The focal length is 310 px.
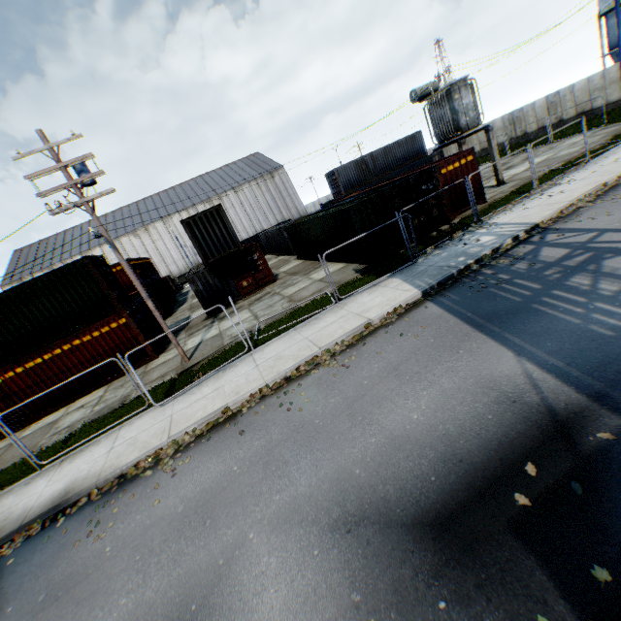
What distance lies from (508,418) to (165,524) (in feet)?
20.9

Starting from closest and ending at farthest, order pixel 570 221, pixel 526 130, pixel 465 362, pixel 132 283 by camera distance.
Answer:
pixel 465 362, pixel 570 221, pixel 132 283, pixel 526 130

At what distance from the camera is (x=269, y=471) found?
235 inches

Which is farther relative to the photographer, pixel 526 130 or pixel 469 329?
pixel 526 130

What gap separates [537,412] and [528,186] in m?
16.3

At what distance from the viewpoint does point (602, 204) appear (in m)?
10.8

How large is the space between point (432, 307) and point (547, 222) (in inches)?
246

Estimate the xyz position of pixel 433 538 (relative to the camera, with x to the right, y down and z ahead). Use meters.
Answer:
(1.50, 2.78, 3.80)

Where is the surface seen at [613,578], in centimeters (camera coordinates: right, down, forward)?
(282, 249, 288)

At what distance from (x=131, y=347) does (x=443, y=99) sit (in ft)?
73.8

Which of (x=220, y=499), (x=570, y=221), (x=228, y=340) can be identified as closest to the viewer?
(x=220, y=499)

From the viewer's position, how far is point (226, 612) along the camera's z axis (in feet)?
13.2

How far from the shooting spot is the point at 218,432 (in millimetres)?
7949

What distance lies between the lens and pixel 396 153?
35.7 m

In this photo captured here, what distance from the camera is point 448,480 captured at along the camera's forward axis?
14.3 feet

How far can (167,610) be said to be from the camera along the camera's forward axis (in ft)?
14.3

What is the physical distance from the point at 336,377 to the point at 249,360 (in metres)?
4.05

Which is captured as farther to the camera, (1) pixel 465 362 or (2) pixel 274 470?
(1) pixel 465 362

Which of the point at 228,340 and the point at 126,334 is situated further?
the point at 126,334

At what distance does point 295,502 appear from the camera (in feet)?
16.7

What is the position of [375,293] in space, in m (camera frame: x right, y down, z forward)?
(2.42, -0.64, 11.65)

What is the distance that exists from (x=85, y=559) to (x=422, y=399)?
7.11 metres

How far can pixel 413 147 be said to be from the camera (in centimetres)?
3631
